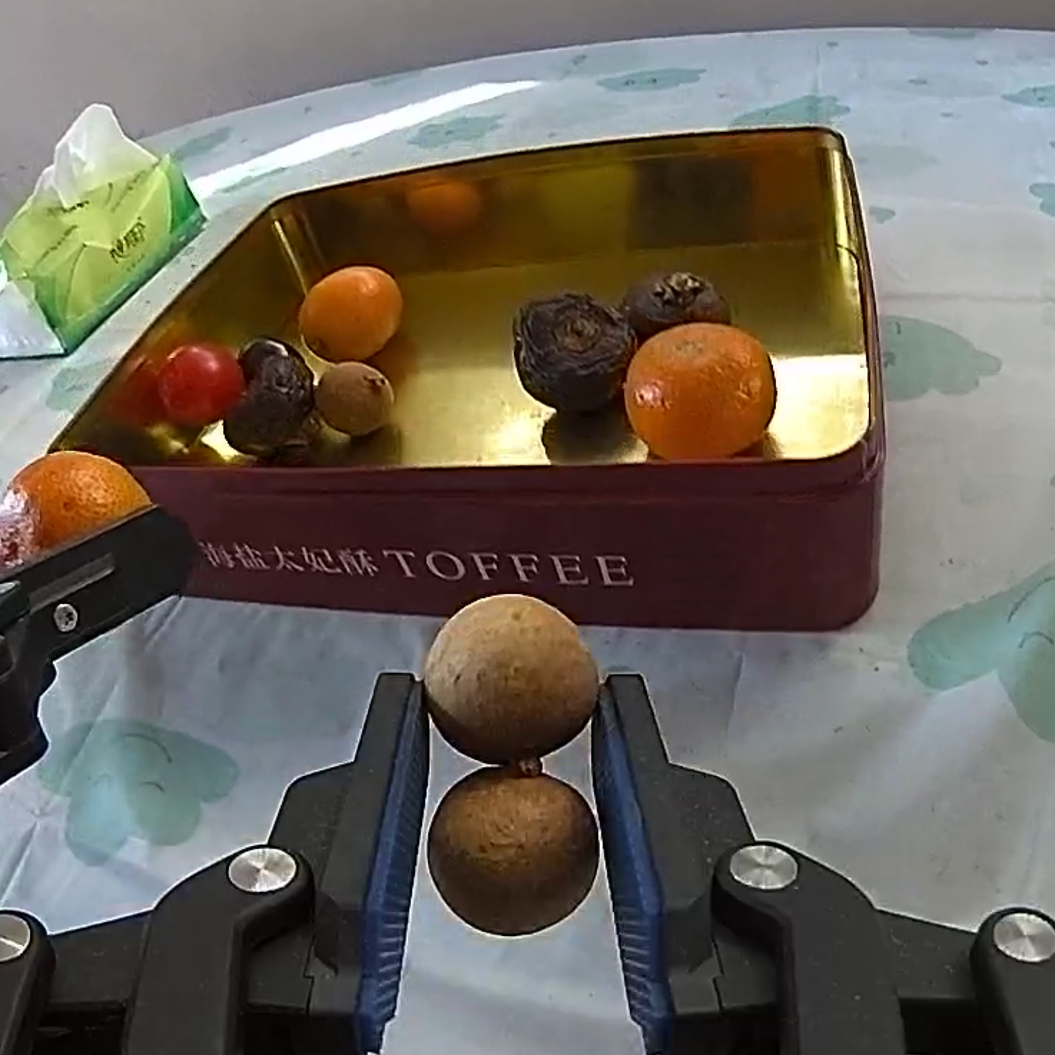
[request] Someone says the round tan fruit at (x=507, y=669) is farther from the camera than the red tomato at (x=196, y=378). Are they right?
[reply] No
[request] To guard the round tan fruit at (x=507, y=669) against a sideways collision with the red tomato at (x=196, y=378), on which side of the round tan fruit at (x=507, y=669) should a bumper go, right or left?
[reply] Left
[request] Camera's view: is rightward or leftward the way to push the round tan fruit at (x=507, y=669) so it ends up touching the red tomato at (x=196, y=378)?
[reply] Leftward
